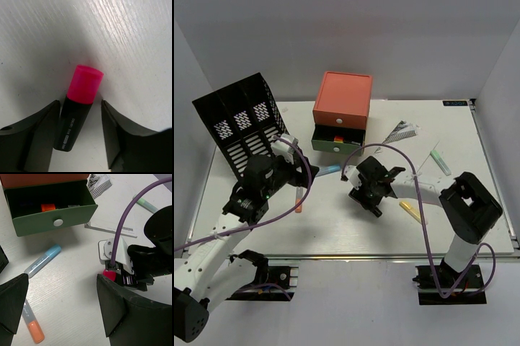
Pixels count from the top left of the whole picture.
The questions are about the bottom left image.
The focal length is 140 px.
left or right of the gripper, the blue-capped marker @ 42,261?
left
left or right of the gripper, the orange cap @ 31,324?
left
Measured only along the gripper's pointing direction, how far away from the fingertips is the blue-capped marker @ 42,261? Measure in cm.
15.2
